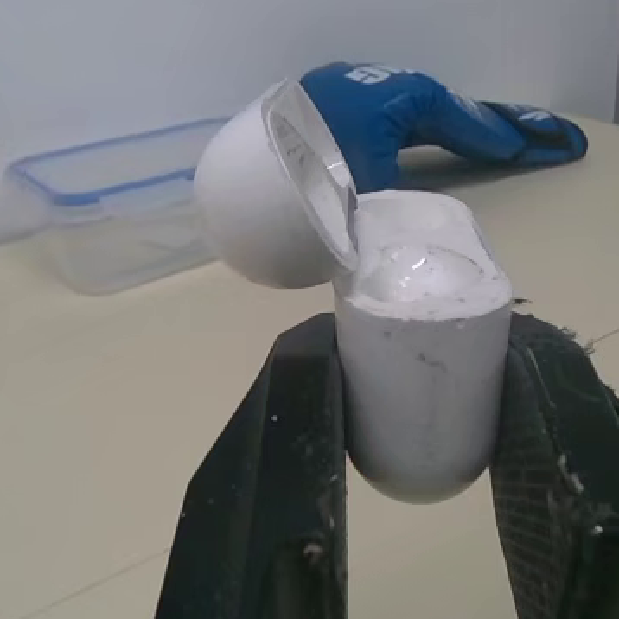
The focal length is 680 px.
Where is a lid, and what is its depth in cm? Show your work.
Location: (274, 180)
Endpoints: (239, 114), (312, 284)
Span in the image = sqrt((312 - 239)**2 + (284 - 114)**2) = 185 px
Physical span ~ 2.0 cm
Depth = focal length * physical span / span in the image = 680 * 2.0 / 185 = 7.4 cm
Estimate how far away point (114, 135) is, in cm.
58.1
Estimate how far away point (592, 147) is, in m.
0.724
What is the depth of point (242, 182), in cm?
7.1
